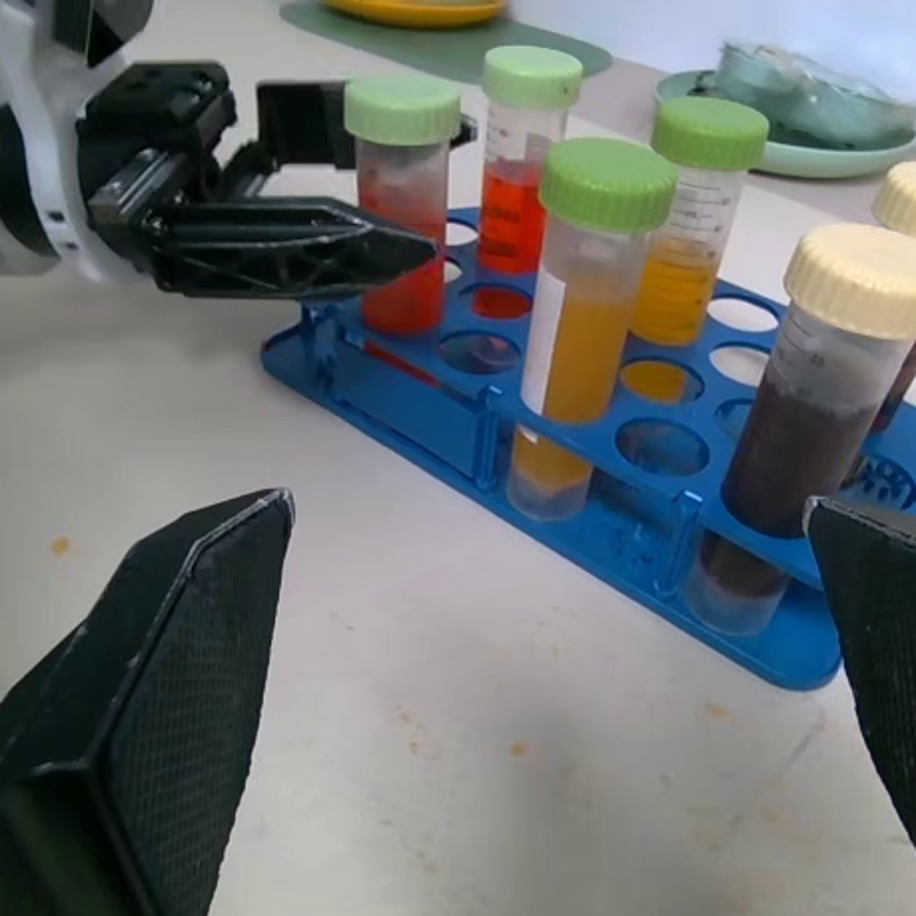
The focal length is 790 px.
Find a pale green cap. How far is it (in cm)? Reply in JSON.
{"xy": [400, 108], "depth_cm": 21.3}
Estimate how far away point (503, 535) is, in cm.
26.5
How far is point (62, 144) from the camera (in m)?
0.215
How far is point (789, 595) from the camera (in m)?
0.243
